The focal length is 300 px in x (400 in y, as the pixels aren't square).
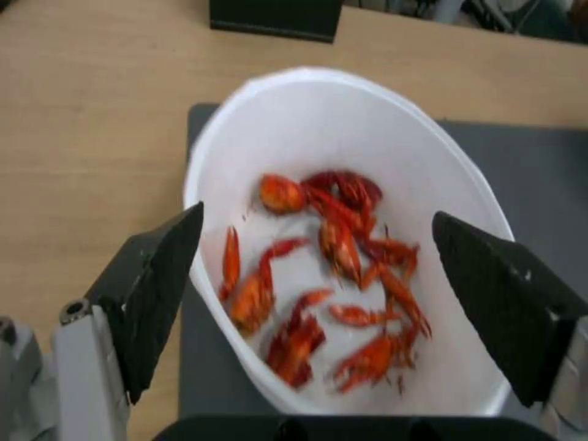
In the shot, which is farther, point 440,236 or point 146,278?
point 440,236

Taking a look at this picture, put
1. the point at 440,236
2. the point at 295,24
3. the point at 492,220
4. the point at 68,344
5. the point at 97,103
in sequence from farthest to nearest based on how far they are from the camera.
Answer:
the point at 295,24 > the point at 97,103 > the point at 492,220 > the point at 440,236 > the point at 68,344

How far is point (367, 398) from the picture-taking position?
23.6cm

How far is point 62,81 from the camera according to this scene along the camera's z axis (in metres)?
0.356

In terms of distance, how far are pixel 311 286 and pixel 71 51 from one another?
39.3cm

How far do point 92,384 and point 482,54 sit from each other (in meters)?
0.799

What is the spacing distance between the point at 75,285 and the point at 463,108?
577mm

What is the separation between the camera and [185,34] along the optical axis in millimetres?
456

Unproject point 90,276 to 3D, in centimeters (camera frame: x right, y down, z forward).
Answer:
(-17.5, 3.5, 25.4)

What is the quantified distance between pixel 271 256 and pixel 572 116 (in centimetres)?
67.6

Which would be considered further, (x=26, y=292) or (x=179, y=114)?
(x=179, y=114)

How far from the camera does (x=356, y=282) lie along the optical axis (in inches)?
10.44

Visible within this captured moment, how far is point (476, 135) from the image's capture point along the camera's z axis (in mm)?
479

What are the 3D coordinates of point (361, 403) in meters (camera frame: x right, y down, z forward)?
(0.054, 0.107, 0.234)

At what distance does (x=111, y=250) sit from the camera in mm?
268

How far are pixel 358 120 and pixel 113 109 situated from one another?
285mm

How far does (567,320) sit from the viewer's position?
6.9 cm

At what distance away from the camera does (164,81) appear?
1.292 feet

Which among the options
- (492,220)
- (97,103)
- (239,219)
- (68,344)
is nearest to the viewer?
(68,344)

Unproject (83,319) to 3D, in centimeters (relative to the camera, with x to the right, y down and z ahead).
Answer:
(-5.0, 1.8, 7.1)

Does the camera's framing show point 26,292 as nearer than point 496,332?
No

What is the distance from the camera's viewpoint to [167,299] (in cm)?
9.8

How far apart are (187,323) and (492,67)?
0.704m
